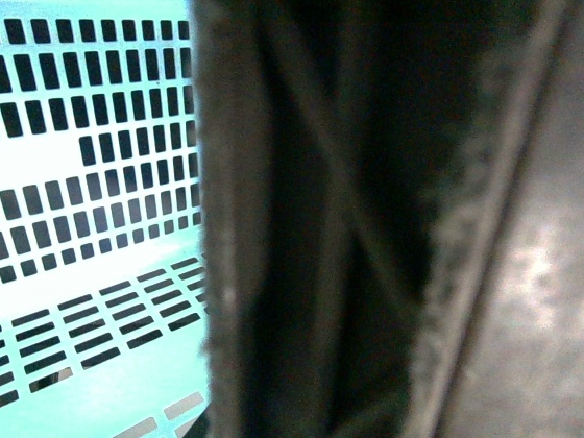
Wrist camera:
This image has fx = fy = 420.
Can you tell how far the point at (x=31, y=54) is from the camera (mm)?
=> 228 mm
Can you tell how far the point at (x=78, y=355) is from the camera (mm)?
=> 250 mm
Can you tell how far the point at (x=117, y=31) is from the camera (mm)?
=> 253 mm
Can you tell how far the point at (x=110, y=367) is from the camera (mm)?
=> 244 mm
